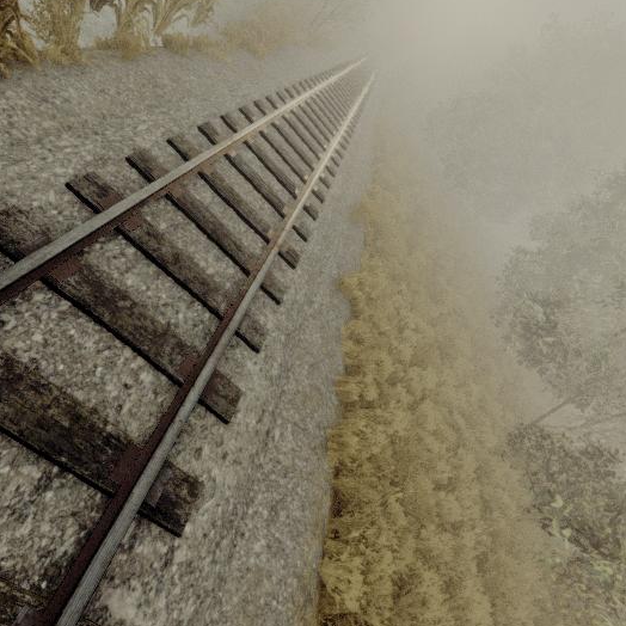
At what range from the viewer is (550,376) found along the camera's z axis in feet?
54.9

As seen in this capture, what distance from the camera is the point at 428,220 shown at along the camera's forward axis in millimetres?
18498

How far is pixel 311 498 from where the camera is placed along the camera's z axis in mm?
4105

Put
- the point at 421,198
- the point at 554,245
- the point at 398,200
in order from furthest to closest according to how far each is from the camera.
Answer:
the point at 421,198
the point at 554,245
the point at 398,200

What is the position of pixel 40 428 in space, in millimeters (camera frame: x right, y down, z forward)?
(-1724, 726, 2378)

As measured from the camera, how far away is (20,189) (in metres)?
3.15

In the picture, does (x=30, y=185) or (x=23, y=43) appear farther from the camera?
(x=23, y=43)

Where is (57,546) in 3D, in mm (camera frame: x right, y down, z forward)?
(-1488, 1360, 2209)

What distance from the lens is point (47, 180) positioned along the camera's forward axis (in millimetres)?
3379

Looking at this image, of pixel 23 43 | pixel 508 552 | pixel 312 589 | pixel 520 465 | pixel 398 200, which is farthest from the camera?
pixel 398 200

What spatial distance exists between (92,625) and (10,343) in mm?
1786

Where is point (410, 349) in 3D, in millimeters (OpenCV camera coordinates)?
(2034, 759, 8081)

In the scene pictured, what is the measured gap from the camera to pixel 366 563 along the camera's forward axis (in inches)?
184

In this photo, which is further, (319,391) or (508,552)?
(508,552)

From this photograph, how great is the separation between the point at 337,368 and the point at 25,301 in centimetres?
406

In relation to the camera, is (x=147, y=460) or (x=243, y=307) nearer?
(x=147, y=460)

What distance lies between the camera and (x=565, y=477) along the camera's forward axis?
28.1ft

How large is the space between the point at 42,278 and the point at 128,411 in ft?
3.98

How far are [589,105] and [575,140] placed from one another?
13.3 ft

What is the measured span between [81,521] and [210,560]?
1016 mm

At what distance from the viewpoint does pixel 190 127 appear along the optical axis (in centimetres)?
577
